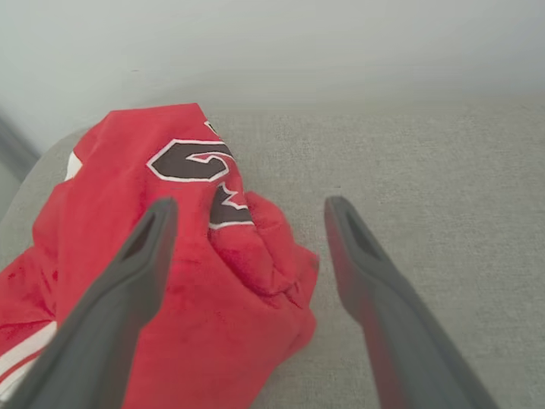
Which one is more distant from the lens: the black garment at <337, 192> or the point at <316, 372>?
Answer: There isn't a black garment in this view.
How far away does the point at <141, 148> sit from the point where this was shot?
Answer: The point at <141, 148> sits 21.8 centimetres from the camera.
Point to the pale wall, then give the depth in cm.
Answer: <313, 11>, 43.9 centimetres
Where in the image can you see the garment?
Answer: <237, 316>
